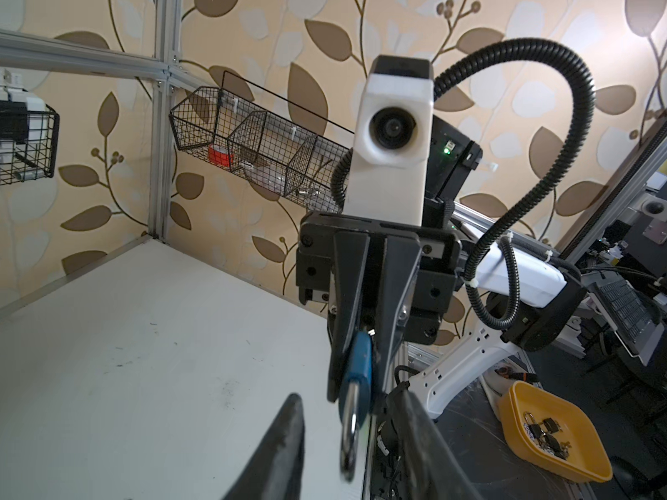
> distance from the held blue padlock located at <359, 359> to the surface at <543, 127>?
Around 67.9 centimetres.
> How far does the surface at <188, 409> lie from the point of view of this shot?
Around 51.4 centimetres.
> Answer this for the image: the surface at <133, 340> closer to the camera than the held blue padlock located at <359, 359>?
No.
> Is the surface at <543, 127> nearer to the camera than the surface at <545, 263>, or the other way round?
The surface at <545, 263>.
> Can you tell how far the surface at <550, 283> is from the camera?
Around 35.0 centimetres.
